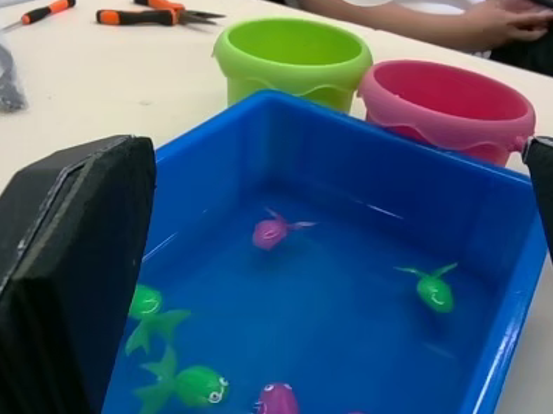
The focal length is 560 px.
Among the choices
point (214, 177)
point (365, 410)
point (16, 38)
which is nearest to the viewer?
point (365, 410)

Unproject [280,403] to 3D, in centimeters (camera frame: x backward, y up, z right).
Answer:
(-23.3, -8.2, 0.1)

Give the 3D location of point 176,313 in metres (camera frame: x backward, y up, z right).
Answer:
(-0.273, -0.052, -0.049)

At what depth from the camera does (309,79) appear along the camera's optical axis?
0.354 m

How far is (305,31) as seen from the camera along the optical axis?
1.410ft

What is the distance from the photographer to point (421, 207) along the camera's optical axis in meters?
0.320

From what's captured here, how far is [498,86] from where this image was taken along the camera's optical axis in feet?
1.155

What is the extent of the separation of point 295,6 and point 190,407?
0.782 m

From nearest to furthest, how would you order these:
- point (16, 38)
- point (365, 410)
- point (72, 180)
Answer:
point (72, 180), point (365, 410), point (16, 38)

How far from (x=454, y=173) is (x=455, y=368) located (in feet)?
0.343

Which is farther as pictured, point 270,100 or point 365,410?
point 270,100

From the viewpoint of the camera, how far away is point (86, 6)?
697 millimetres

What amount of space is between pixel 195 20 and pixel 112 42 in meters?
0.119

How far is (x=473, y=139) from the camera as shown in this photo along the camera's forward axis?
0.305m

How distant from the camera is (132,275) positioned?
0.283 feet

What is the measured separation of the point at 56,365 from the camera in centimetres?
6.5

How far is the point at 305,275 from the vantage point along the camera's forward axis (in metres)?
0.312

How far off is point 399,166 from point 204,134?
11.4 cm

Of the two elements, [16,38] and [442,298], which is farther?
[16,38]

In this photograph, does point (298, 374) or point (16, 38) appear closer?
point (298, 374)

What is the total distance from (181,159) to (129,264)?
0.204m

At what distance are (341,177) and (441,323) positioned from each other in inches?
4.24

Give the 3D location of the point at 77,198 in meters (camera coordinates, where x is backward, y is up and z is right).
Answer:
(-0.068, 0.001, -0.024)
